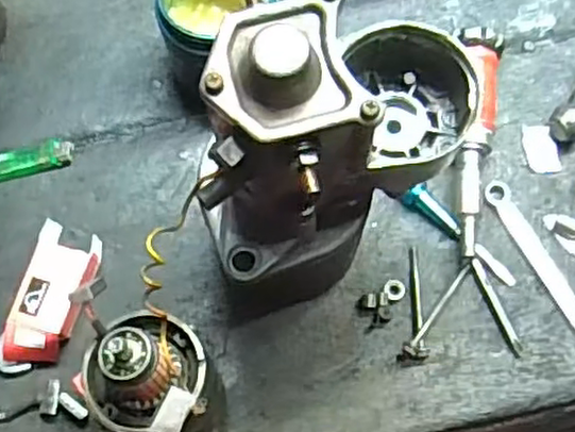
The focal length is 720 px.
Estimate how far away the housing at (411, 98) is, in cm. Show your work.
Edges: (403, 21), (403, 193)
Actual size ≈ 9.4 cm
Size in the image = 193 - 21 = 172 px
Distance = focal length * actual size / size in the image = 720 * 9.4 / 172 = 39.3 cm
